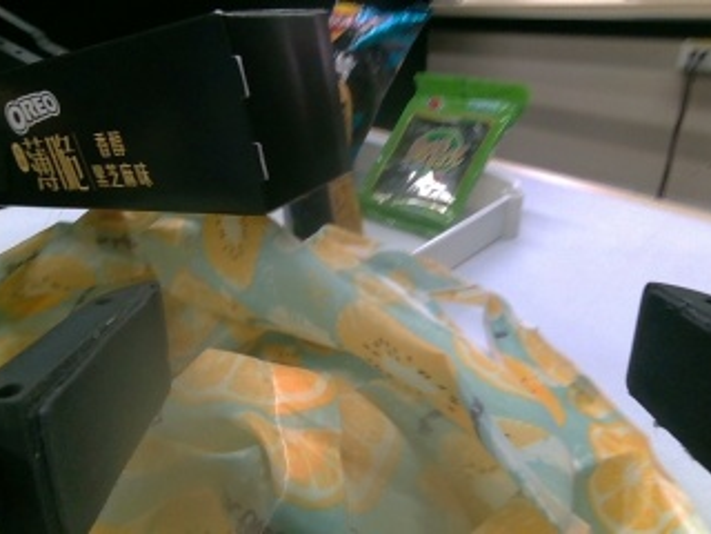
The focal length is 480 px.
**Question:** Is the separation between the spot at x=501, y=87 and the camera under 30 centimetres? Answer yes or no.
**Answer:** no

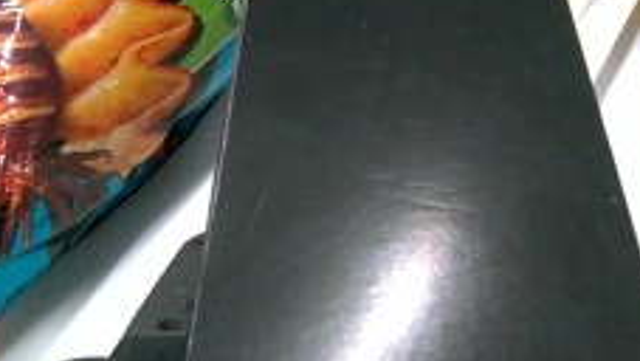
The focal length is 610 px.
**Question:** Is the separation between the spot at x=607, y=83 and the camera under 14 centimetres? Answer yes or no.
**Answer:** no

